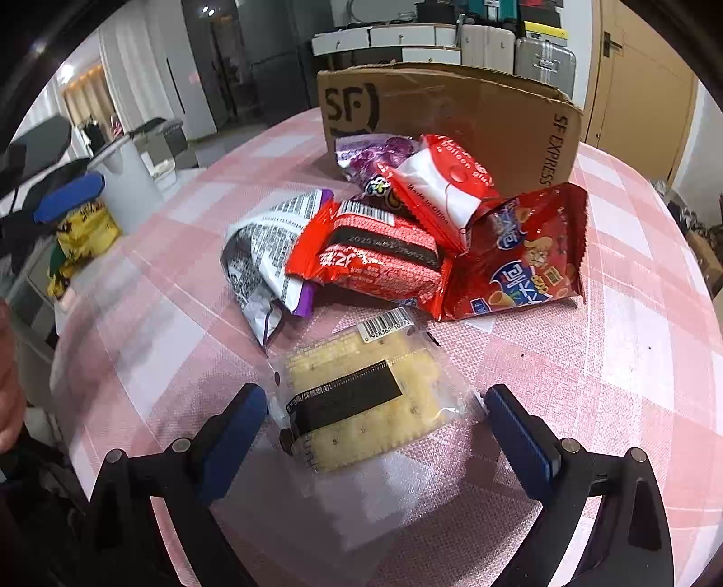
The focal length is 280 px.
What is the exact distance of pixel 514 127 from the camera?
0.400 feet

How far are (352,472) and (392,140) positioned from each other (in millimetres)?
191

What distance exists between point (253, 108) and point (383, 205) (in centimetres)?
262.6

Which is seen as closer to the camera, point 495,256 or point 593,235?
point 495,256

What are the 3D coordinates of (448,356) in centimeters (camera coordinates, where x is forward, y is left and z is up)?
(13.1, -3.6, -2.1)

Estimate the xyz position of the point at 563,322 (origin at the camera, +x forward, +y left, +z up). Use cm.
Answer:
(13.4, -10.9, -0.5)

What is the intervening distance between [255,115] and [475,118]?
2641 mm

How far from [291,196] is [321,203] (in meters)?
0.12

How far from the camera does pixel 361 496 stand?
9.8 cm

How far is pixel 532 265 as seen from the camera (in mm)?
105

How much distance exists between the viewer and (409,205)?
12.7 cm

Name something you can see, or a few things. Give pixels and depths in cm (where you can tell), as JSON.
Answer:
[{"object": "clear cracker packet", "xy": [361, 398]}, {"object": "shiny purple packet", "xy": [366, 156], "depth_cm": 15.7}]

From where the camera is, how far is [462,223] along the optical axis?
0.424 ft

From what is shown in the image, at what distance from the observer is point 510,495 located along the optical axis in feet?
0.29

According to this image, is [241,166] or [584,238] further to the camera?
[241,166]

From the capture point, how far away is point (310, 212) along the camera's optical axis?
13.3 centimetres

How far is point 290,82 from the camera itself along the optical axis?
141.8 cm

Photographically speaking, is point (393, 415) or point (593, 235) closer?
point (393, 415)
